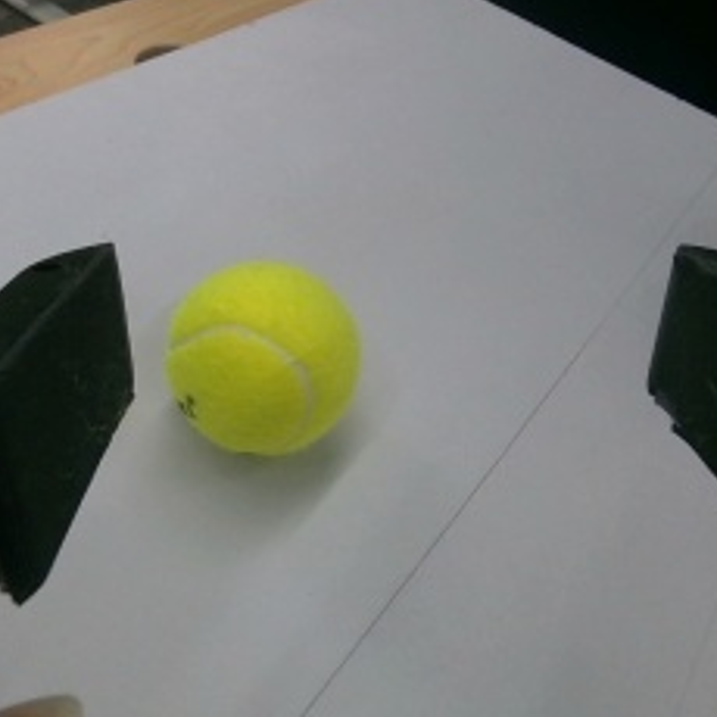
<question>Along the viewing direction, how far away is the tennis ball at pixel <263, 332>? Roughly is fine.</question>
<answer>I'd estimate 21 centimetres.</answer>
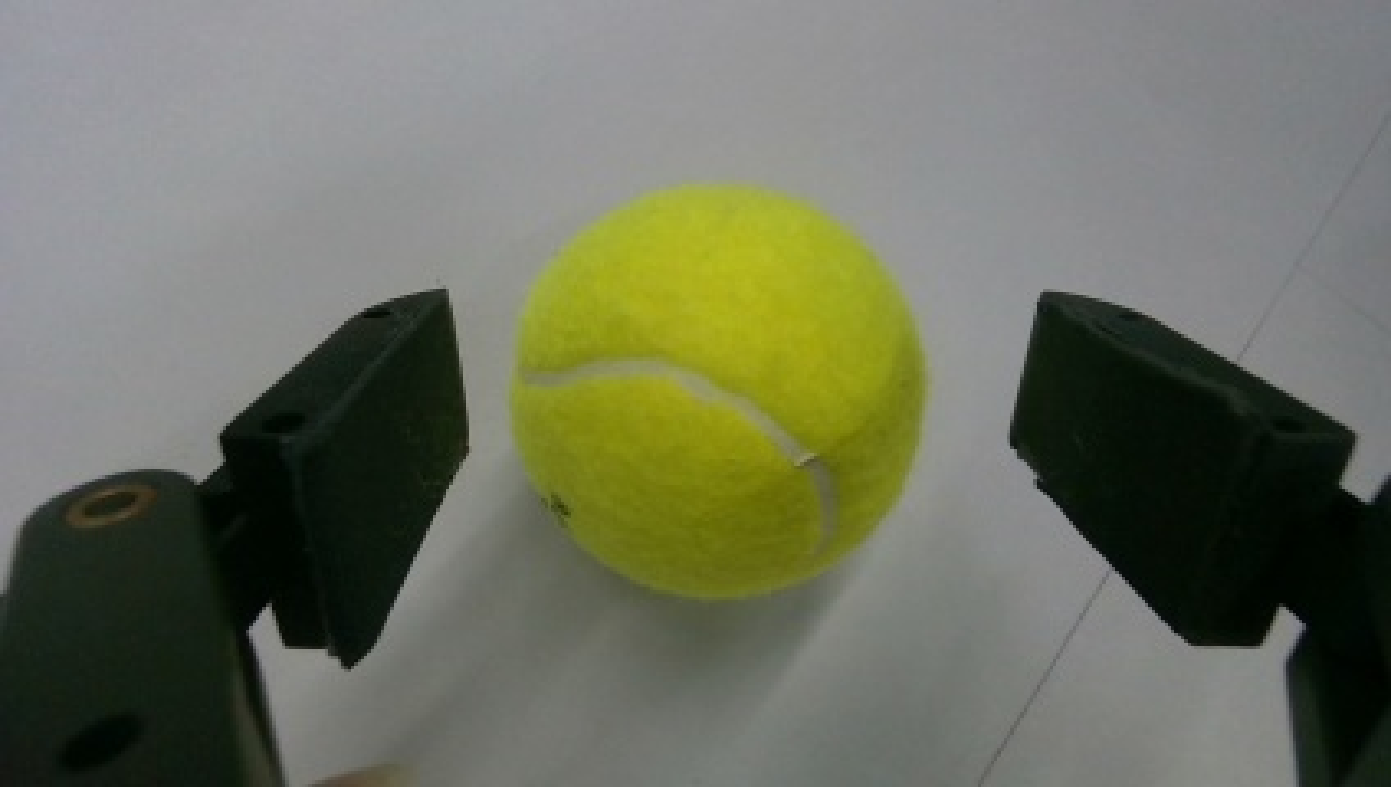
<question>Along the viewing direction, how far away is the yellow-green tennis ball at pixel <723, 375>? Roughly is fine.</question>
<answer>I'd estimate 9 centimetres.</answer>
